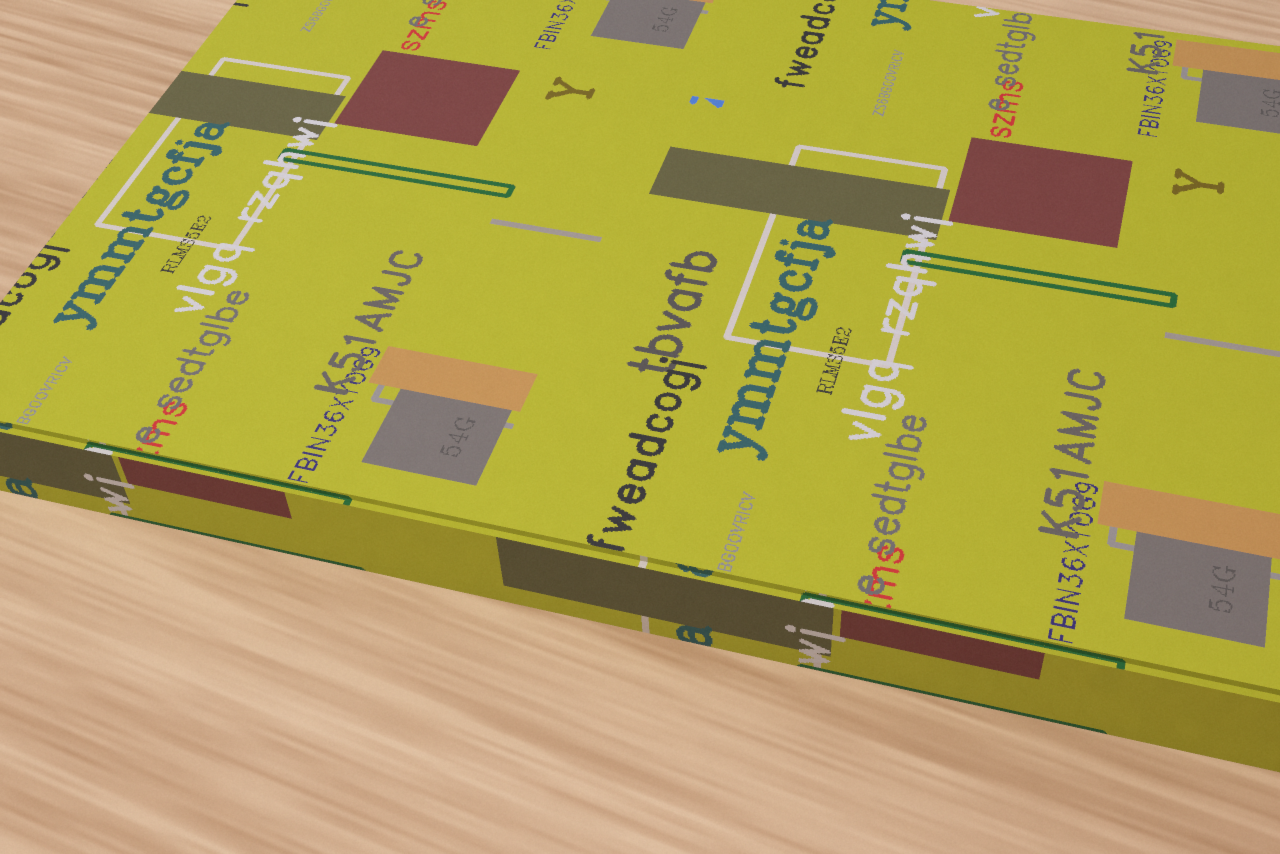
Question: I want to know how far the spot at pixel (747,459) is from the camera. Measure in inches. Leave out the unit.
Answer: 8.8

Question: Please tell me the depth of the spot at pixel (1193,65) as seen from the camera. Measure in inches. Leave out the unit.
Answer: 10.8

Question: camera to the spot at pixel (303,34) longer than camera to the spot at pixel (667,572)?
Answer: Yes

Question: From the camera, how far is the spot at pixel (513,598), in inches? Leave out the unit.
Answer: 8.9

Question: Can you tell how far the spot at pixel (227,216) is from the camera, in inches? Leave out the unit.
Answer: 10.2

